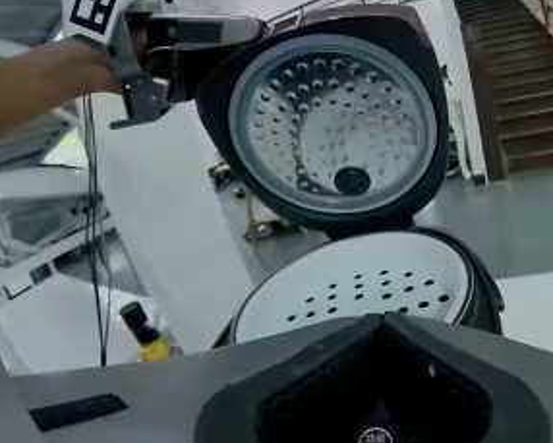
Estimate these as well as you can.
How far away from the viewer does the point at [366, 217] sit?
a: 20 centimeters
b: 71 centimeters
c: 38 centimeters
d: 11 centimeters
c
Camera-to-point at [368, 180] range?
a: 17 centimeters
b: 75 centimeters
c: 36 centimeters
c
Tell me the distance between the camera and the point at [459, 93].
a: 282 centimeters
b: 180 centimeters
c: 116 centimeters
b
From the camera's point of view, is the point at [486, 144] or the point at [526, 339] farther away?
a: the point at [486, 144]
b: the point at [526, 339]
a
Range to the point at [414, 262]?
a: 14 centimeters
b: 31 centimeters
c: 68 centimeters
b
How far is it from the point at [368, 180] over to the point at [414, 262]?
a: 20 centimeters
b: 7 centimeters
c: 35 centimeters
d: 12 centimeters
d
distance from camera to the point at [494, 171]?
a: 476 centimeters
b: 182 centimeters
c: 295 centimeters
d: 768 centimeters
b
